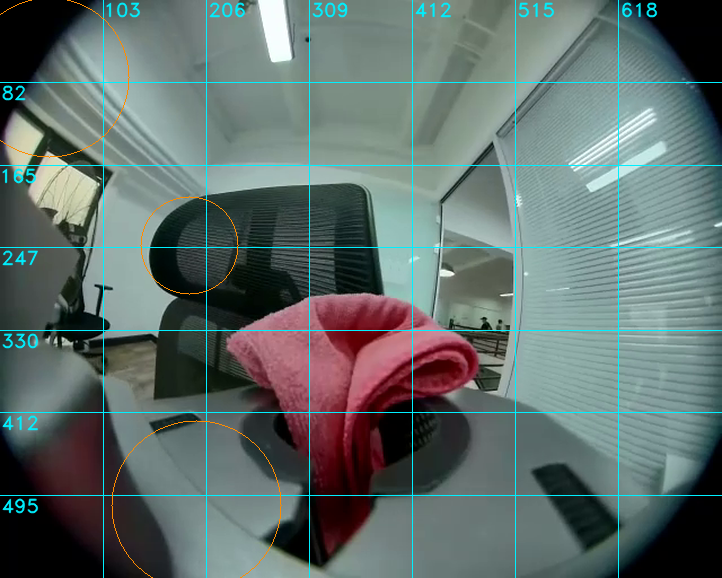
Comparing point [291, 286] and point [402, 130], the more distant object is point [402, 130].
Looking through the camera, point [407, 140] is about 190 centimeters away.
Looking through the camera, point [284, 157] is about 171 centimeters away.
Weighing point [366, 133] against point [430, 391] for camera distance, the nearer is point [430, 391].
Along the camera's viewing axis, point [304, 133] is 182 centimeters out.
